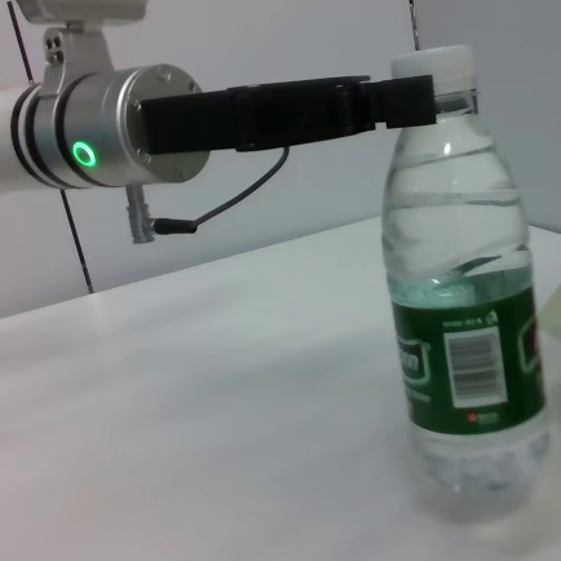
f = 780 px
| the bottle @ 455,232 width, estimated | 60 mm |
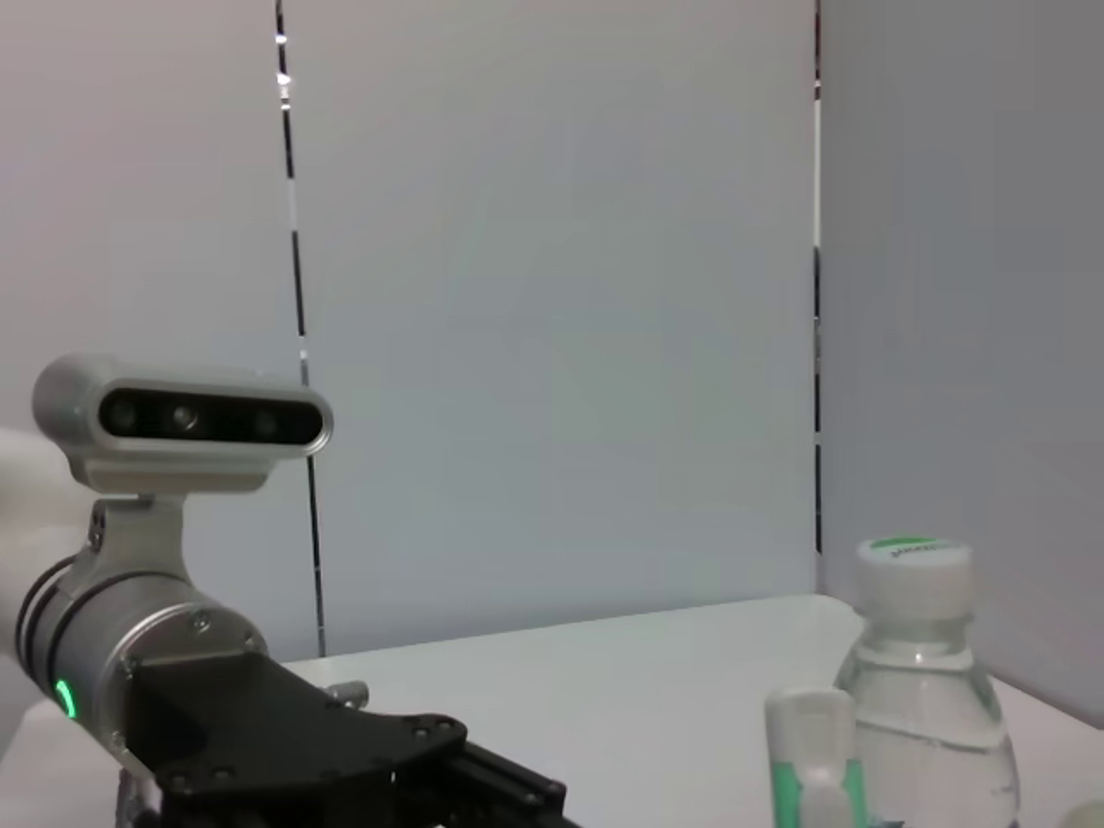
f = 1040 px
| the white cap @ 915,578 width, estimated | 31 mm |
